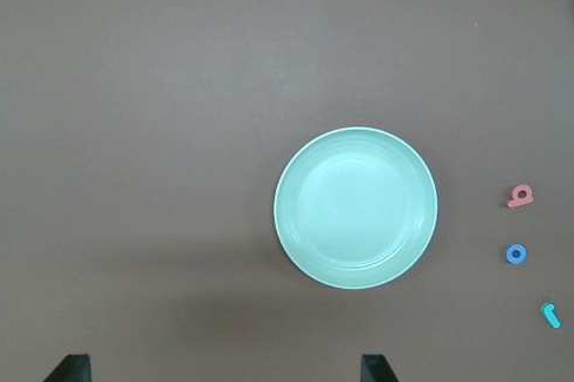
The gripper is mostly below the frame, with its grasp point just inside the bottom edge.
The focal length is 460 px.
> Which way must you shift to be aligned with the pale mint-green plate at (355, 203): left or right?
right
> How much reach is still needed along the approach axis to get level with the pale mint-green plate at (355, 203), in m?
0.409
